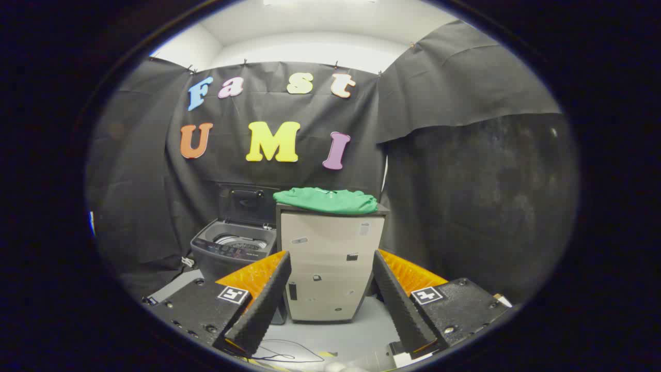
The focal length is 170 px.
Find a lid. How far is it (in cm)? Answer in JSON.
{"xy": [235, 200], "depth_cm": 79.9}
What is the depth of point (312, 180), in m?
1.155
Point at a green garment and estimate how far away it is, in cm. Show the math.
Position in the image: (341, 202)
Opposite edges: (273, 196), (376, 204)
Apparent size = √((376 - 273)² + (204 - 196)²) = 103 px
True size ≈ 35.3 cm
Depth = focal length · true size / apparent size = 170 · 35.3 / 103 = 58.3 cm
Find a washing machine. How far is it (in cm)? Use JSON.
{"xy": [233, 243], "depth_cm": 70.1}
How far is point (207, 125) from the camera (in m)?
0.902
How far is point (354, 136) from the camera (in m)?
1.154
